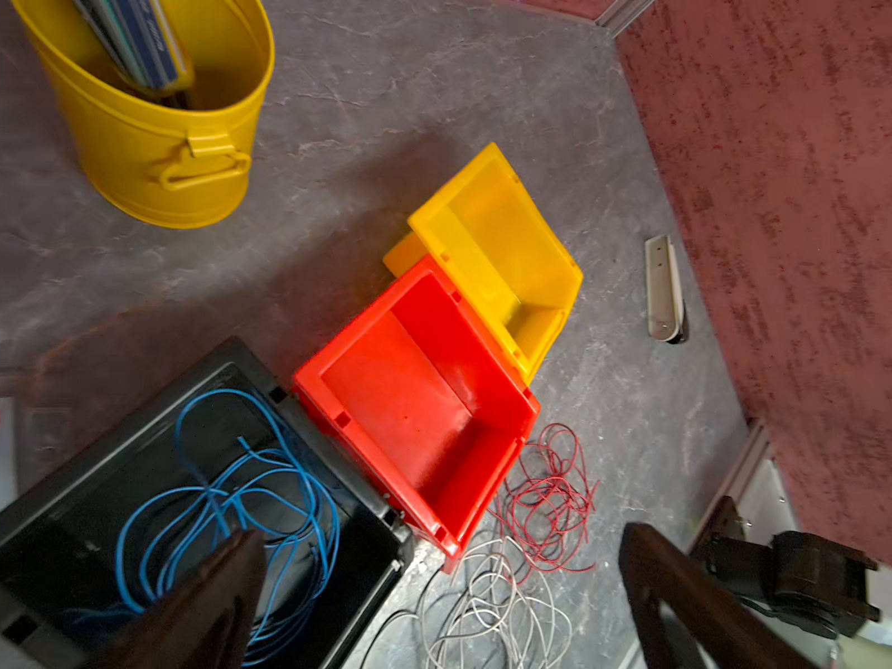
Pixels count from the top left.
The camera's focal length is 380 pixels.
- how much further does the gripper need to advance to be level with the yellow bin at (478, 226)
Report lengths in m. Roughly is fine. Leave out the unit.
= 0.31
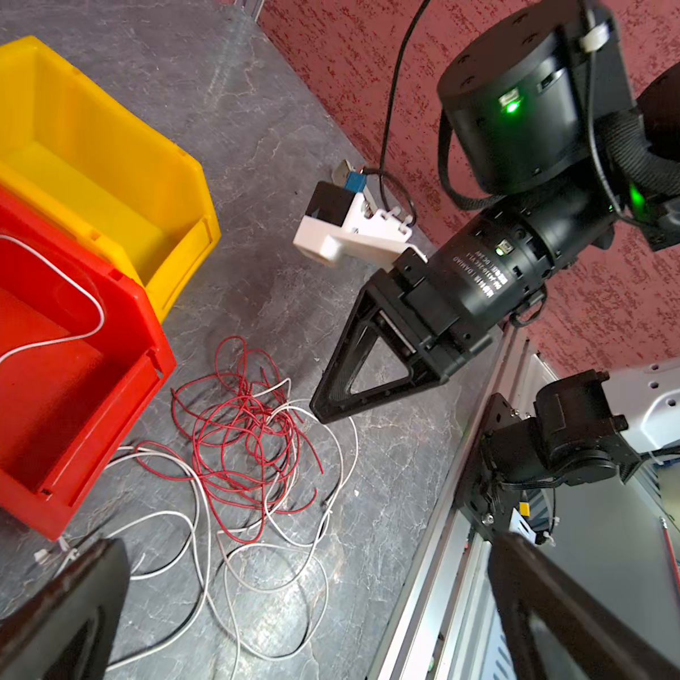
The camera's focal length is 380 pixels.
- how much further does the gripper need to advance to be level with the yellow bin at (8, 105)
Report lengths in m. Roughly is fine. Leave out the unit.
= 0.26
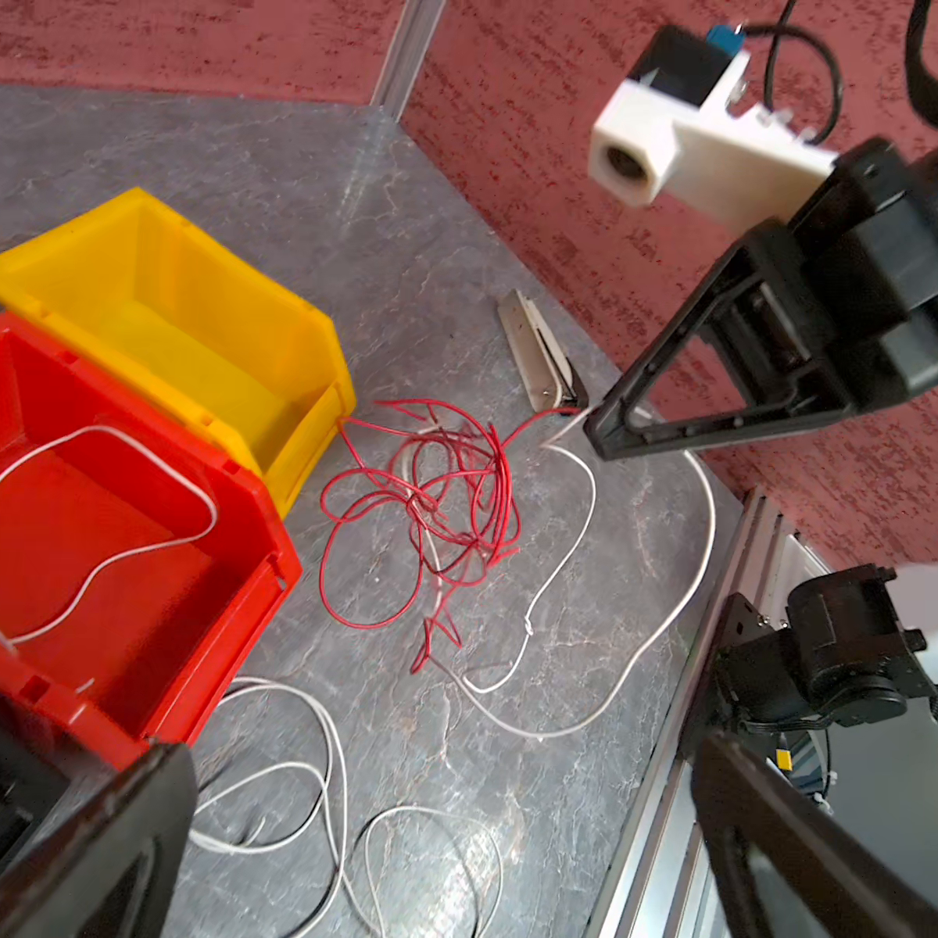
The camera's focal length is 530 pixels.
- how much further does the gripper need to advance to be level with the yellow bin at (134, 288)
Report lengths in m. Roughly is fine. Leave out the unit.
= 0.32
